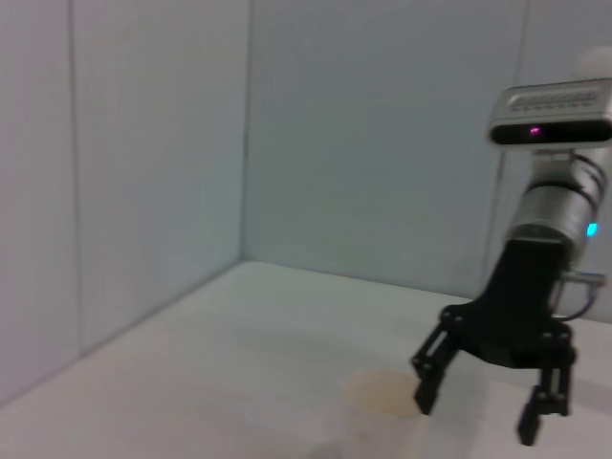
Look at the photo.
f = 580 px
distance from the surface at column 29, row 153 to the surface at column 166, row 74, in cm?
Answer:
23.3 cm.
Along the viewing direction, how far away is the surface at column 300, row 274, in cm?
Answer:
94.8 cm.
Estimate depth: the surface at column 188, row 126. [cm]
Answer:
77.4 cm.
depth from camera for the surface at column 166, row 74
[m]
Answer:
0.709 m.
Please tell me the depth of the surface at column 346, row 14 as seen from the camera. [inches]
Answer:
33.3 in.
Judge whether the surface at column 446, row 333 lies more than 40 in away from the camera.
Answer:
No.
